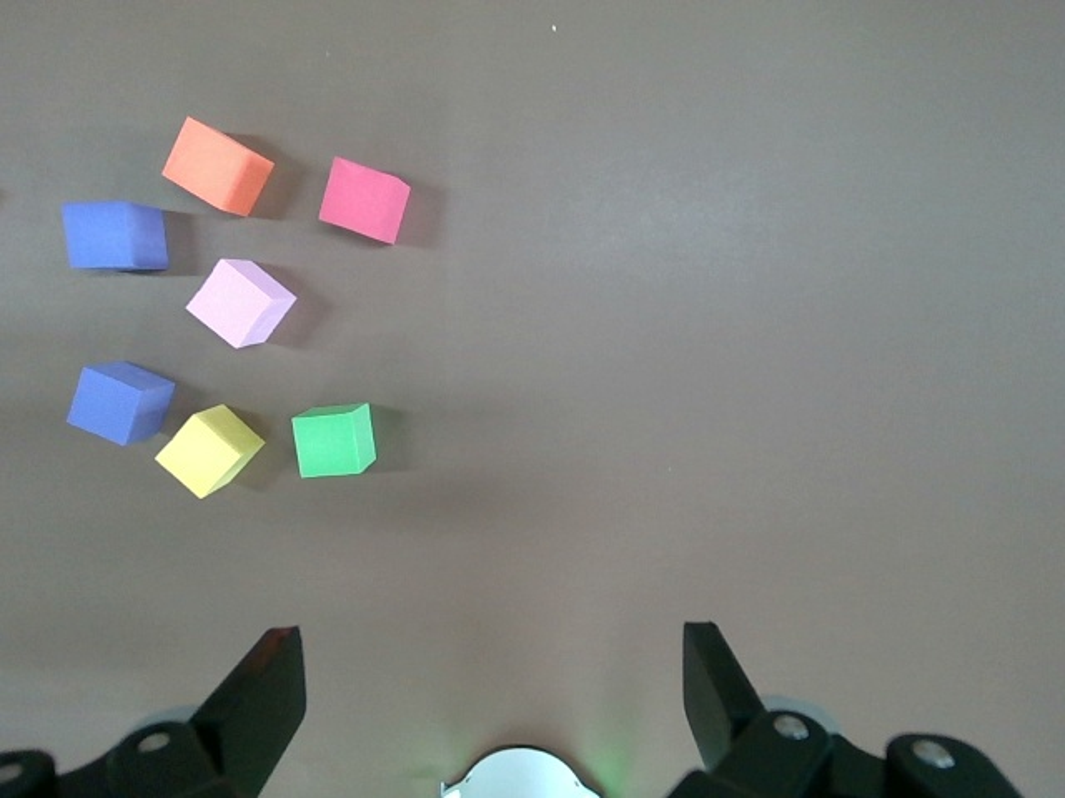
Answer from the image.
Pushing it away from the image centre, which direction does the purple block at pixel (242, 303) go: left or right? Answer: left
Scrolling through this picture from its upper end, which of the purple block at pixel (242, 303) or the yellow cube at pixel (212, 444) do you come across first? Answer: the purple block
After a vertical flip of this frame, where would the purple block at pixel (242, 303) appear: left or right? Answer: left
